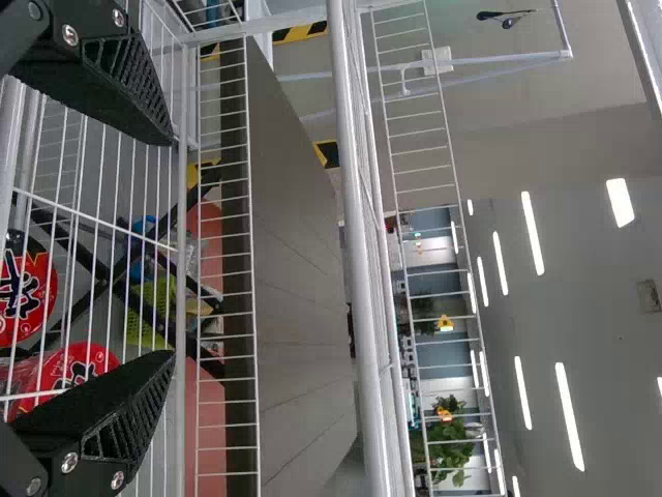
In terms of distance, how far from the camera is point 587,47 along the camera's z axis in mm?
1554

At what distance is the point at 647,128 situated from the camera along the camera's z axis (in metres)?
1.637

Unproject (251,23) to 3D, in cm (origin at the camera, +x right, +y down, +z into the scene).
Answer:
(-12.7, -33.9, 61.5)

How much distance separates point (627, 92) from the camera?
58.06 inches

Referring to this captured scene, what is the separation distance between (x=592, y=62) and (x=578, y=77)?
77 millimetres

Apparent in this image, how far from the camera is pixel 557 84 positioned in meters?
1.544

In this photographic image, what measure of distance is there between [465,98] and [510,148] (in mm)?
304

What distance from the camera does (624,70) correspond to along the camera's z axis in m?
1.497

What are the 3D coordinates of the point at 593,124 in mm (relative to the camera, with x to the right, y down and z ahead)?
(1011, -477, 1585)

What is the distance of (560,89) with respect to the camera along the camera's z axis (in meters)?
1.536

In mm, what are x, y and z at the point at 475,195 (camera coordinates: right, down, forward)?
(755, -276, 2204)

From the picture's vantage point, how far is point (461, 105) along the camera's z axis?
1611 mm

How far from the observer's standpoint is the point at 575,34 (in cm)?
157.9

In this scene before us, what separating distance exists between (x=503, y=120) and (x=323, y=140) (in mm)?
720

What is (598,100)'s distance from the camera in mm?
1491

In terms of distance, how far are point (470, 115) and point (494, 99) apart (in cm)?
11.3
